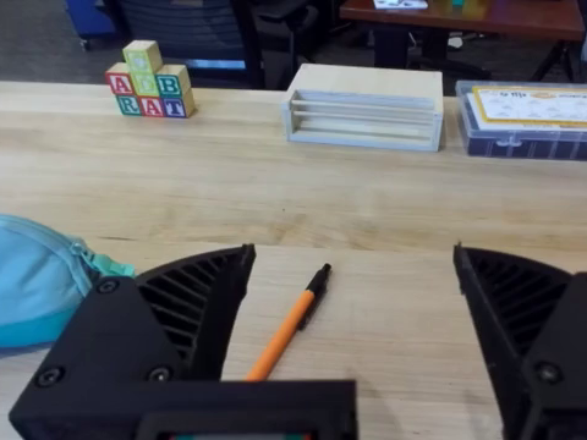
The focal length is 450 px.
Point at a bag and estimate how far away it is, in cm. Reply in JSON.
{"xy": [15, 281], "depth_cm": 30.3}
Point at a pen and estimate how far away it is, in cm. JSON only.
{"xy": [286, 324], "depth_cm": 33.1}
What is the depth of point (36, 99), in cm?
62.1
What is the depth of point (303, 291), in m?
0.354
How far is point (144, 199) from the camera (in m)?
0.455
